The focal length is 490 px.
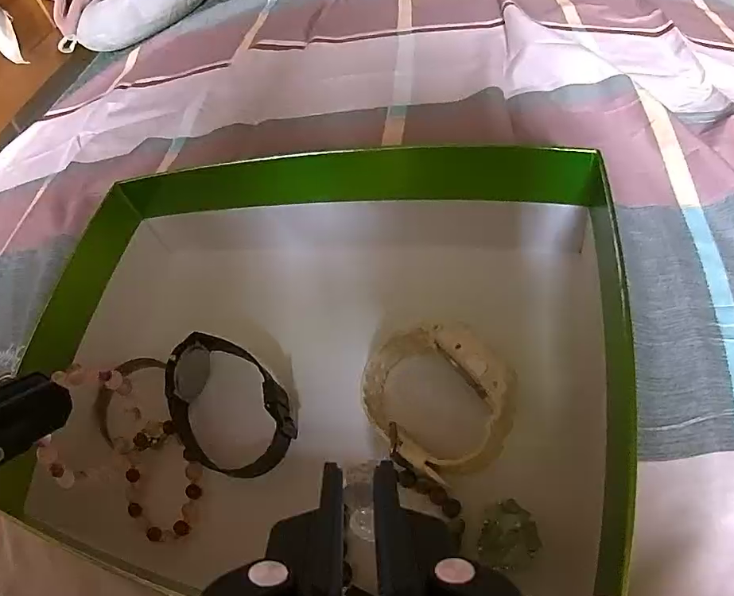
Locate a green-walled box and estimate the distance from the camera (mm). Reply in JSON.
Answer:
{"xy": [353, 170], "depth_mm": 240}

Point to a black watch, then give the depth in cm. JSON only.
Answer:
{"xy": [230, 412], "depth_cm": 24.5}

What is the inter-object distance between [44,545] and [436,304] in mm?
273

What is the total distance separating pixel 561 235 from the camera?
0.242 m

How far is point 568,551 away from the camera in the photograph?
0.169m

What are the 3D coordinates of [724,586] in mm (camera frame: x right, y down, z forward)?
(156, 118, 141)

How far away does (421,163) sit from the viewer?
22.8cm

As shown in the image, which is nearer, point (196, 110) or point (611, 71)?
point (611, 71)

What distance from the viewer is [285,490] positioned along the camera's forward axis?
214 millimetres

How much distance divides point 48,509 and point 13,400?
12.5 centimetres

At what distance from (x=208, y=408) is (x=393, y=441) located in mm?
110

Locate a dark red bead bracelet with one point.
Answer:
[166, 492]

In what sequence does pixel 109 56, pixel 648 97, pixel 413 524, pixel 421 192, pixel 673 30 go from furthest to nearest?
pixel 109 56, pixel 673 30, pixel 648 97, pixel 421 192, pixel 413 524

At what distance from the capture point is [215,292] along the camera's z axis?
296mm

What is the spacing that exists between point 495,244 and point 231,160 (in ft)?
0.771

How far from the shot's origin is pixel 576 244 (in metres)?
0.242

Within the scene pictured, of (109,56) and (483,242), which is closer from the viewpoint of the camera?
(483,242)

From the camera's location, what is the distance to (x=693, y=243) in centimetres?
24.1

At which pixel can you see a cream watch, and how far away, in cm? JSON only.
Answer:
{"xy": [440, 392], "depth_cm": 22.4}

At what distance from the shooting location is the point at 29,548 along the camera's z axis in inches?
8.66

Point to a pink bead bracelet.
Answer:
[83, 464]

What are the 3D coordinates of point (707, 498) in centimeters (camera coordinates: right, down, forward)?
(15.3, 8.4, 16.6)

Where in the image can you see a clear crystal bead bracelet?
(363, 512)
